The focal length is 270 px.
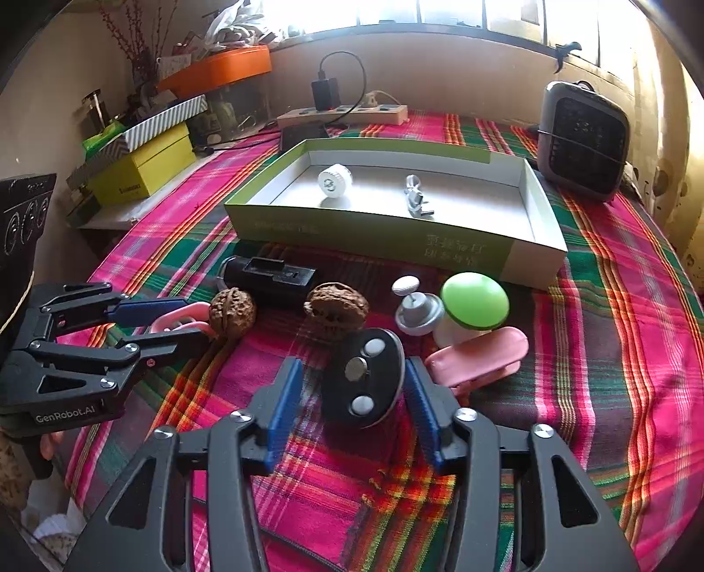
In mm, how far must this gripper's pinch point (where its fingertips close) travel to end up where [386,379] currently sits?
29

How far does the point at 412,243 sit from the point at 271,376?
4.34 inches

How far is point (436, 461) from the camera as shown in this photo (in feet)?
0.212

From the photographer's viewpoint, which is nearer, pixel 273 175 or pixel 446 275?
pixel 446 275

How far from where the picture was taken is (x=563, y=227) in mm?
184

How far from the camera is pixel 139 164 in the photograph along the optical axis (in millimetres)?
312

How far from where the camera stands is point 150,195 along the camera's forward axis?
35.8 cm

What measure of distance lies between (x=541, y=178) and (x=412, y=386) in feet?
1.012

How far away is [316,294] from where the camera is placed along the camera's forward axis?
135 mm

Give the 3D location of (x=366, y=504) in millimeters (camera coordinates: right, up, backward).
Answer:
(7, -86, -87)

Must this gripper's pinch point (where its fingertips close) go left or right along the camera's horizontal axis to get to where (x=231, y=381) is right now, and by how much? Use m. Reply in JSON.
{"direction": "left", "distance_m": 0.065}

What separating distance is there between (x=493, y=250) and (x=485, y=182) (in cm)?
13.9

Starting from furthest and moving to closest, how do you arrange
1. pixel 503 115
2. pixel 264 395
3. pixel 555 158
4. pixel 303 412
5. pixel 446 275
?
pixel 503 115 > pixel 555 158 > pixel 446 275 > pixel 303 412 > pixel 264 395

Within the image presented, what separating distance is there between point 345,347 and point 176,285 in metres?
0.158

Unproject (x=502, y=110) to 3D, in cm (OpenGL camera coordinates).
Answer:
(32.9, 40.0, -41.4)

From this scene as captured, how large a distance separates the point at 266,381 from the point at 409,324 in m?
0.078

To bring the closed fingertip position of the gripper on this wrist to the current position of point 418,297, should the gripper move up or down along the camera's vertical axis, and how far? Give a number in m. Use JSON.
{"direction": "up", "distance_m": 0.035}

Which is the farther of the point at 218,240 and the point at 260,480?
the point at 218,240

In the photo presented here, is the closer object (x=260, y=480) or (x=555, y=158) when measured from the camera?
(x=260, y=480)

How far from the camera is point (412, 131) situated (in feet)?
1.192

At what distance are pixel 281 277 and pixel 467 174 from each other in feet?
0.698

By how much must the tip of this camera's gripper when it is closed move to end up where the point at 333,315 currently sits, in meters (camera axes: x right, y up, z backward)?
(-0.009, 0.027, -0.001)

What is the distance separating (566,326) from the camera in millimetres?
126

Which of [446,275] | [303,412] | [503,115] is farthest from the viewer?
[503,115]

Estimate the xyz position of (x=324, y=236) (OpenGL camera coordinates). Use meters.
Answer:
(-0.017, 0.039, -0.178)

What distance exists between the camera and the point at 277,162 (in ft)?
0.770

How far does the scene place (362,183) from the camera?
0.247 m
